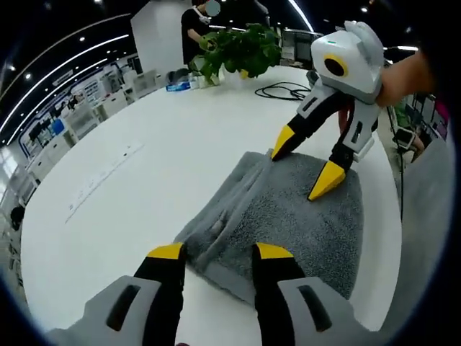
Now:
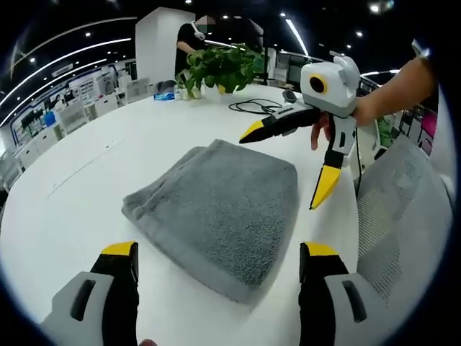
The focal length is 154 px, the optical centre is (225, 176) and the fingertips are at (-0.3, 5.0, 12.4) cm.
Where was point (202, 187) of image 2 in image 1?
[275, 212]
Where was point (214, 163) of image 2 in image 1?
[279, 181]
